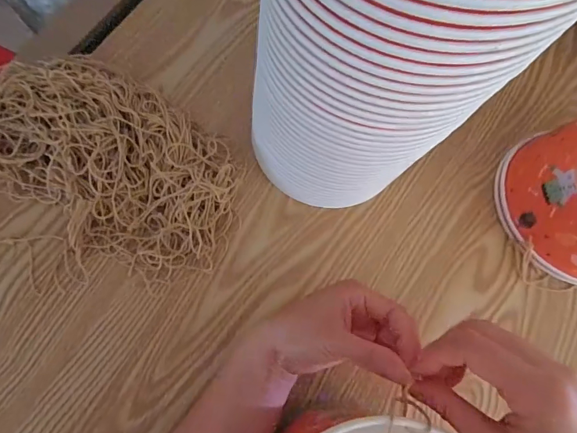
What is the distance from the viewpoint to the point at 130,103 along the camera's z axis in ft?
1.179

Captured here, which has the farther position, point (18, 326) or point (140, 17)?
point (140, 17)

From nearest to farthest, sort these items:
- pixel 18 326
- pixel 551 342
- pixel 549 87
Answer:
1. pixel 18 326
2. pixel 551 342
3. pixel 549 87

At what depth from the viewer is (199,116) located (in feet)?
1.292

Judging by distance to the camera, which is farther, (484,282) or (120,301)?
(484,282)

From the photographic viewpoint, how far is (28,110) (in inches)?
12.77

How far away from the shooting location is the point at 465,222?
1.324ft

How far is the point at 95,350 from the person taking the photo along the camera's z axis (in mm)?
338

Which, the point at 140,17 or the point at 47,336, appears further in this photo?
the point at 140,17

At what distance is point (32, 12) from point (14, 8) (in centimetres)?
3.9

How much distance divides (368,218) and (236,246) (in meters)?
0.136

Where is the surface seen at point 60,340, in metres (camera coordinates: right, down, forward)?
(-0.208, 0.113, 0.336)

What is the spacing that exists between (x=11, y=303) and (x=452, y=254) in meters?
0.423

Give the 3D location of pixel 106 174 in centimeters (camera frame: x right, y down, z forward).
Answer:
(-16.9, -3.9, 33.7)

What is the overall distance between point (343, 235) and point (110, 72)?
11.27 inches

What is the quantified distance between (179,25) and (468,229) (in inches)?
15.20

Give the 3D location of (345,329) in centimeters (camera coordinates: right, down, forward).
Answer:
(4.0, 8.2, 28.7)

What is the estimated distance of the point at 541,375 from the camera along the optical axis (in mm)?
203

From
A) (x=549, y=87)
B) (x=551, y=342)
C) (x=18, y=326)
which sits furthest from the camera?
(x=549, y=87)

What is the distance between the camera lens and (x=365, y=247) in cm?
38.6

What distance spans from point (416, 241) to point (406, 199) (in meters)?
0.044

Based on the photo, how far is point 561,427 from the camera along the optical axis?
19.7cm

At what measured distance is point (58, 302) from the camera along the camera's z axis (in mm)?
339
